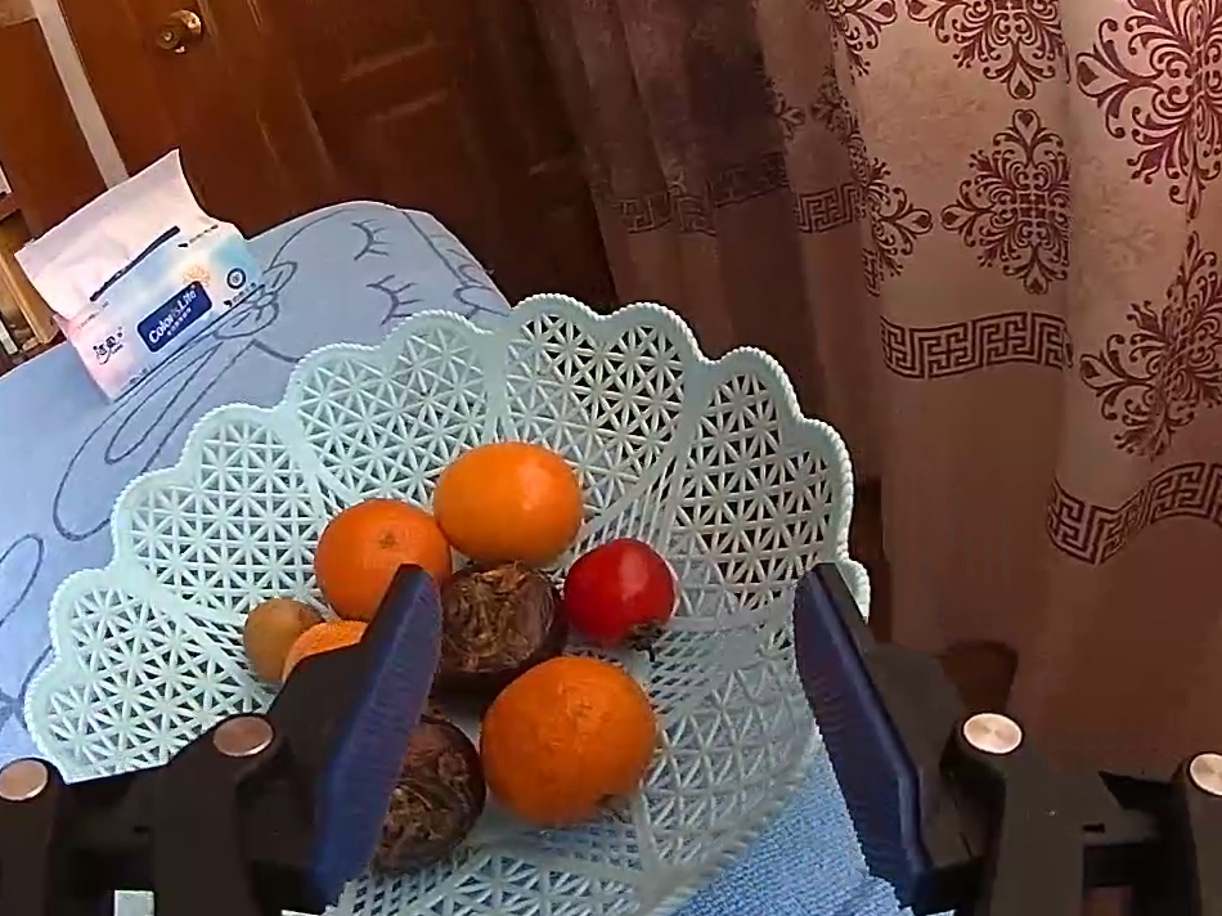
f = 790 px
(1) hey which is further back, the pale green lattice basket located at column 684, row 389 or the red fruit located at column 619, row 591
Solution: The pale green lattice basket.
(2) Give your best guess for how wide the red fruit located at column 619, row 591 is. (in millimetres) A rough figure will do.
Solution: Around 29mm.
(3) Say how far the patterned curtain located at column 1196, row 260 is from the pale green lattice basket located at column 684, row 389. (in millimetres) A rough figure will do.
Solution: Around 304mm.
